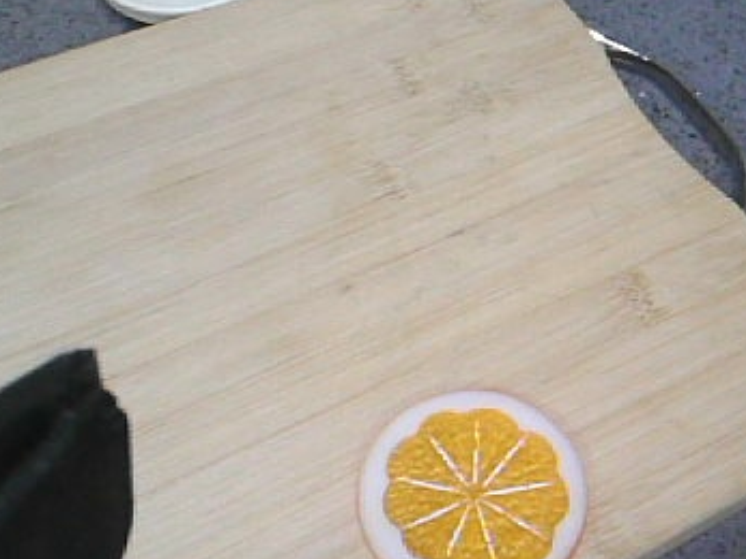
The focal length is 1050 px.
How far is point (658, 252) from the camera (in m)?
0.33
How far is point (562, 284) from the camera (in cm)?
31.6
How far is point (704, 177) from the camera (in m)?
0.34
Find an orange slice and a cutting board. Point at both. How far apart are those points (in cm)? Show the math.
Orange slice: at (474, 489), depth ~ 27.3 cm
Cutting board: at (317, 205), depth ~ 33.1 cm
Gap in the image plane ~ 8.9 cm
Depth gap = 33.1 - 27.3 = 5.8 cm
Straight-line distance = sqrt(gap in the image plane**2 + depth gap**2) = sqrt(8.9**2 + 5.8**2) = 10.6 cm
